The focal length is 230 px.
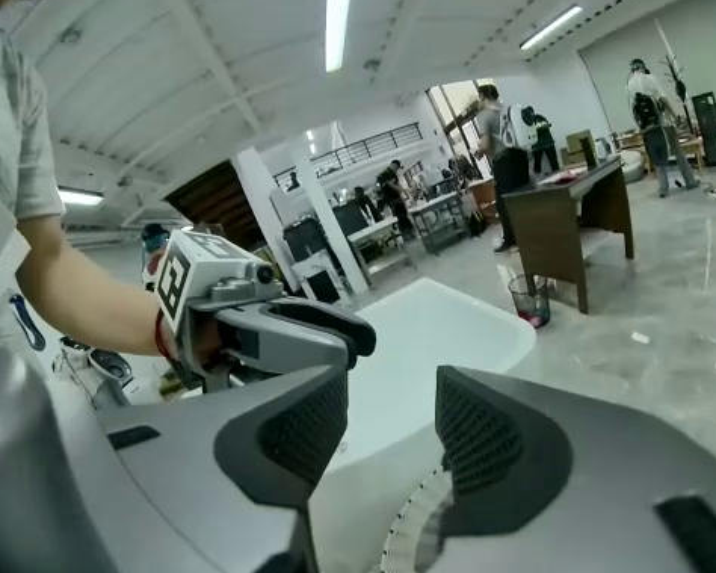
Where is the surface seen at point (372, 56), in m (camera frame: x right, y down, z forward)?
(0.075, -2.878, 2.051)

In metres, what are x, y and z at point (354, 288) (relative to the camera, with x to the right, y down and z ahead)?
(-0.058, 0.025, 3.358)

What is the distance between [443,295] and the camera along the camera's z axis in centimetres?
89.8

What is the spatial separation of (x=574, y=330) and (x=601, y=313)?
0.208m

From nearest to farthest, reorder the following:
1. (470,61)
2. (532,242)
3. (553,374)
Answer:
(553,374) < (532,242) < (470,61)

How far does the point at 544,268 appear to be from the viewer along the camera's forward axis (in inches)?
43.65

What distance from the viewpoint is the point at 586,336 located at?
2.716 ft

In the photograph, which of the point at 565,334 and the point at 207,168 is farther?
the point at 207,168

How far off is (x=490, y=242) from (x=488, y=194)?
101.7 centimetres

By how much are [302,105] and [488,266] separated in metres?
3.337

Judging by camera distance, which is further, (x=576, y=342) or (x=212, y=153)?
(x=212, y=153)

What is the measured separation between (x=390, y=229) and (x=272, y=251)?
1.766 m

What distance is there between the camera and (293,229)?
3389 millimetres

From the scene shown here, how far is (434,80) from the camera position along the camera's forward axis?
8.813ft

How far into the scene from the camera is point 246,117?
88.12 inches

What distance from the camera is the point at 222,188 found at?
3574mm

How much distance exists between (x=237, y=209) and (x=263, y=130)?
67.20 inches

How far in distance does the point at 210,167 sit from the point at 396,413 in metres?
3.763

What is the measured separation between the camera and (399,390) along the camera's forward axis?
1.075 meters

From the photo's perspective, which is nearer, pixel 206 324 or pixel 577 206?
pixel 206 324

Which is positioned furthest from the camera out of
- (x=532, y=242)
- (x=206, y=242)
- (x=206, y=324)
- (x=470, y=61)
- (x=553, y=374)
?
(x=470, y=61)

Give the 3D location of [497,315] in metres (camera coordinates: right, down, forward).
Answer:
(0.394, 0.092, 0.581)

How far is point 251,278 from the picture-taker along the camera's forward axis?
0.210m
